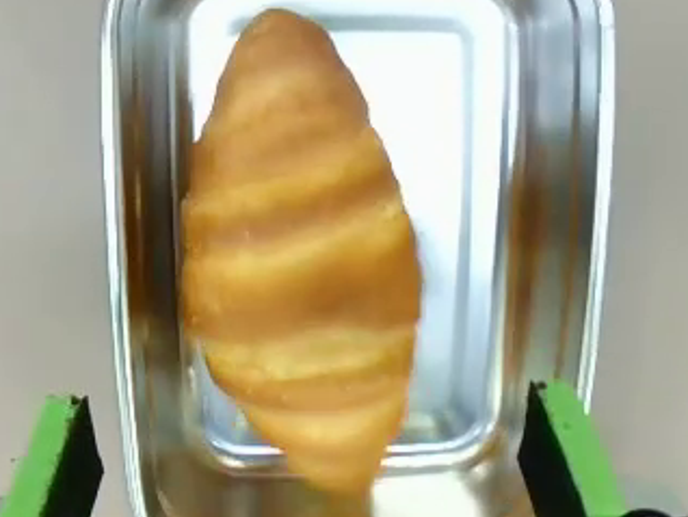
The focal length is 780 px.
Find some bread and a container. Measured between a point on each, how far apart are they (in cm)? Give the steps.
Bread: pixel (301, 254), depth ≈ 19.8 cm
Container: pixel (561, 202), depth ≈ 21.1 cm
Offset across the image ≈ 7.6 cm
Depth offset = 21.1 − 19.8 = 1.3 cm
Distance = √(offset across the image² + depth offset²) = √(7.6² + 1.3²) = 7.7 cm
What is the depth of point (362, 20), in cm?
23.6
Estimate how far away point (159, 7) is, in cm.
21.2
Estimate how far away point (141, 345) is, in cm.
21.3
